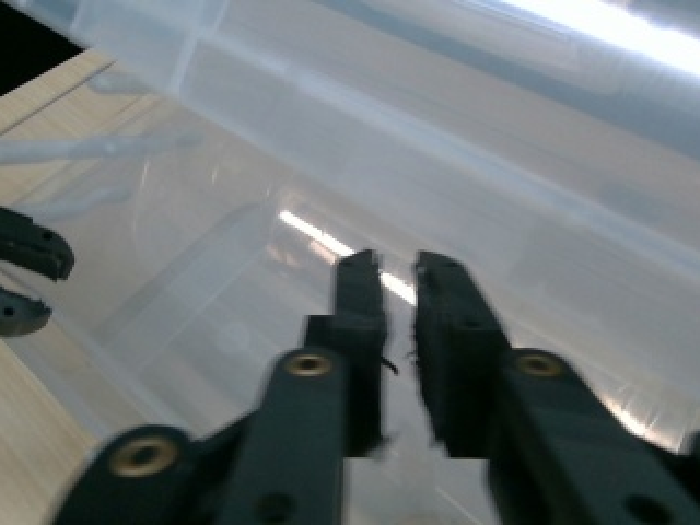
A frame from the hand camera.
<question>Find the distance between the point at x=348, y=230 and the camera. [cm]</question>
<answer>Looks like 36.8 cm.</answer>
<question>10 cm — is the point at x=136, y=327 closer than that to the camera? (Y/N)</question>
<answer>N</answer>
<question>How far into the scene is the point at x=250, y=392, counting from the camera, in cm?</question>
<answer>It's about 30.0 cm away.</answer>
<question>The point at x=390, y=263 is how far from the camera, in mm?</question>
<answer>It's roughly 351 mm from the lens.</answer>
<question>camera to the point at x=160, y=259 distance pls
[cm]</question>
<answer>It's roughly 36.0 cm from the lens.</answer>
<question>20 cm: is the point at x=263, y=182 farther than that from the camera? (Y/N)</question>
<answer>Y</answer>
